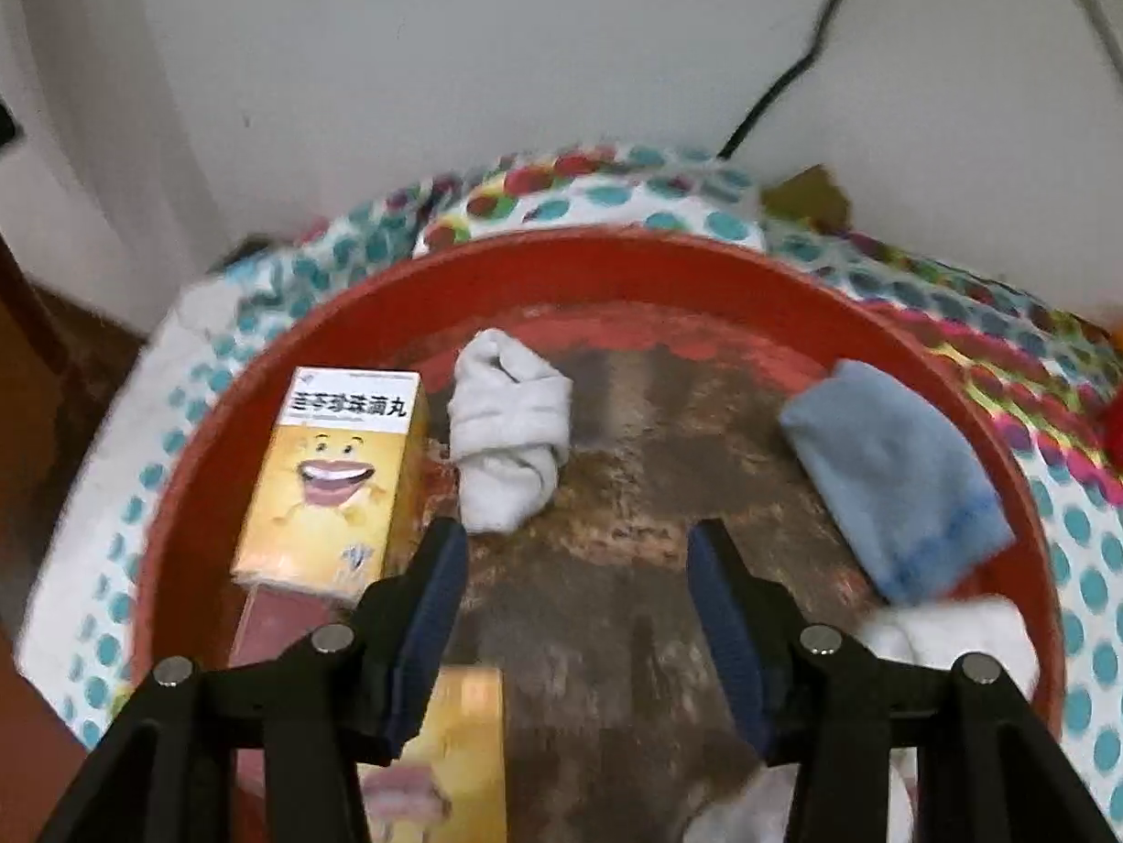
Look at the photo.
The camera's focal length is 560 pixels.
the white sock @ [507, 443] breadth:
40 millimeters.
the white sock @ [507, 443] distance from lens:
179 millimeters.
farther from lens, the blue sock @ [897, 480] or the red tray @ [872, 337]:
The red tray.
the white sock @ [507, 443] length:
69 millimeters.
viewer distance to the yellow box @ [335, 480]:
168 millimeters.
